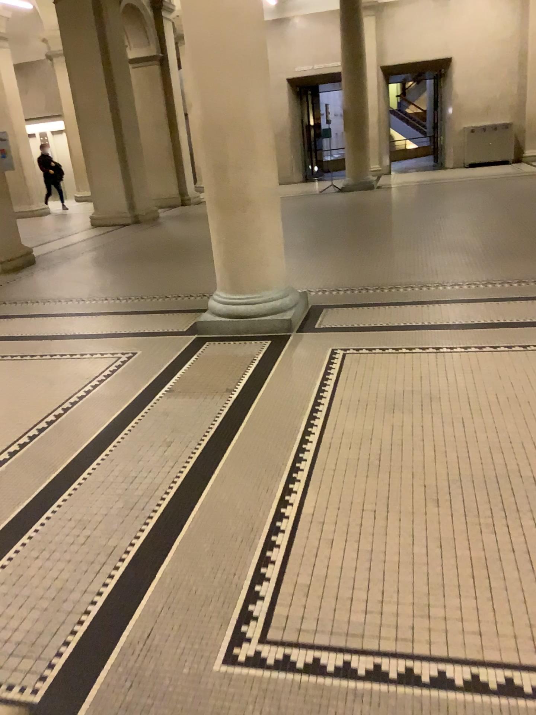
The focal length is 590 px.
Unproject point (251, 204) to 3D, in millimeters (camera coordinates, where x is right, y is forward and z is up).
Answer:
(-105, 4023, 987)

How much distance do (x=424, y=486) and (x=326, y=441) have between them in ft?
1.75

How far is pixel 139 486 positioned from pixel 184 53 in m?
2.83

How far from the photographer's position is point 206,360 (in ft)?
12.4

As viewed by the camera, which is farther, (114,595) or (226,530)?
(226,530)

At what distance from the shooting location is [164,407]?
3.19 m

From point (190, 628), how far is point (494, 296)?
11.7 feet

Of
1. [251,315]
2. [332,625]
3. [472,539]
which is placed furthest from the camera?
[251,315]

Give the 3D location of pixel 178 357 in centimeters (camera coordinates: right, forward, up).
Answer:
(-57, 387, -5)

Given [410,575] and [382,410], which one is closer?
[410,575]

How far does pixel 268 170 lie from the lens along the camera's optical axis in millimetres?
4020

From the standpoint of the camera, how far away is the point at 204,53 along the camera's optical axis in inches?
149

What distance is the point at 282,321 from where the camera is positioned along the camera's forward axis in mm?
4285

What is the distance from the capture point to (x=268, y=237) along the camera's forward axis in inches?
164

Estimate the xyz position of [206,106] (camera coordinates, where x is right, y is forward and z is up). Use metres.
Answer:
(-0.40, 3.93, 1.61)

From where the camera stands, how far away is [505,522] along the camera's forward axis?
202 cm

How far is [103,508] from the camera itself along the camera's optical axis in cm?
235

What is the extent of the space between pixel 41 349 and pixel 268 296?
1708 mm

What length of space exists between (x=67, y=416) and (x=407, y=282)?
9.87 feet

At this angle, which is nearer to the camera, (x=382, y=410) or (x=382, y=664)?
(x=382, y=664)

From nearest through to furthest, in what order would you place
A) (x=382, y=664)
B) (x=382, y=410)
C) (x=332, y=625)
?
(x=382, y=664) → (x=332, y=625) → (x=382, y=410)

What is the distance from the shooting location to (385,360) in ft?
11.5

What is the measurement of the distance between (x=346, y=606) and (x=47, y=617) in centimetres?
90
